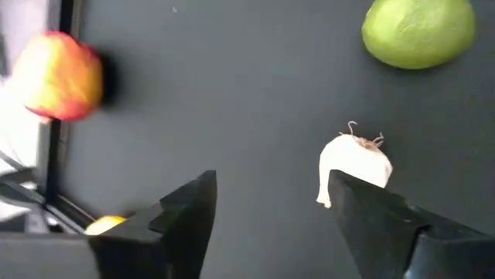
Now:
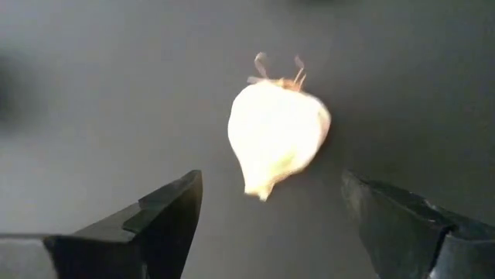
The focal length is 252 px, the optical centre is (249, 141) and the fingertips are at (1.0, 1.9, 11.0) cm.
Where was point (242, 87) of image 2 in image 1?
[333, 137]
